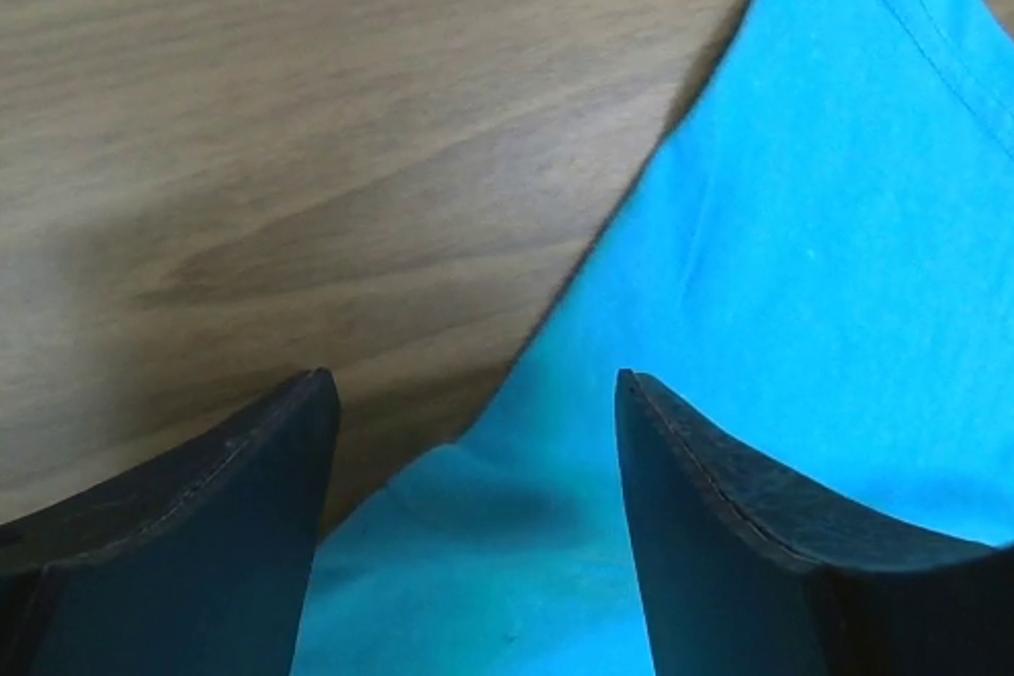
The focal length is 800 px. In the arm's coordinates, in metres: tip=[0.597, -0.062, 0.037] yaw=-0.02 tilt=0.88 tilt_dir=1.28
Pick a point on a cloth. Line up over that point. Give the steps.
Cloth: pixel (879, 257)
Spot straight below the gripper: (456, 375)
Error right in the picture ≈ 0.106 m
Error up in the picture ≈ 0.023 m
Picture right, in the arm's axes = (cos(yaw), sin(yaw)) = (cos(-0.02), sin(-0.02)) = (1.000, -0.020)
Picture up, in the arm's axes = (-sin(yaw), cos(yaw)) = (0.020, 1.000)
Move = error right × picture right + error up × picture up = 0.106 × (1.000, -0.020) + 0.023 × (0.020, 1.000) = (0.106, 0.021) m
Goal = tip + move = (0.597, -0.062) + (0.106, 0.021) = (0.703, -0.041) m
Length of the move = √(0.106² + 0.021²) = 0.108 m
Lined up before the move (within 0.02 m)? 0.108 ≥ 0.02, so no
